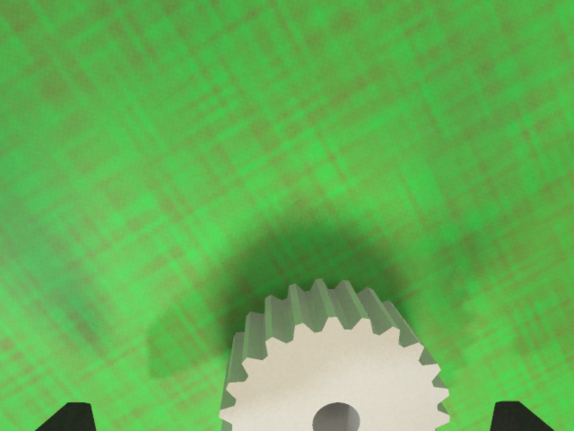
**Depth reading at the gear @ 331,367? In centimetres, please. Answer in a sentence.**
The distance between the lens and the gear @ 331,367 is 9.0 centimeters.

**Along the viewing direction, how far away is the spot at pixel 255,98? In centimetres, please. Answer in a sentence.**
From the viewpoint of this photo, the spot at pixel 255,98 is 9.7 centimeters away.

**At what distance from the camera does the spot at pixel 156,301 appear? In centimetres, please. Answer in a sentence.**
The estimated depth of the spot at pixel 156,301 from the camera is 10.8 centimeters.

**Estimate how far from the lens the spot at pixel 296,86 is. In centimetres, please. Answer in a sentence.**
Seen from the camera, the spot at pixel 296,86 lies at a depth of 9.7 centimeters.

**Work out how far the spot at pixel 164,185 is from the camera's viewpoint. In centimetres, please. Answer in a sentence.**
In this image, the depth of the spot at pixel 164,185 is roughly 10.0 centimeters.

**Are the camera and the spot at pixel 8,307 less than 6 centimeters apart? Return a boolean.**
False

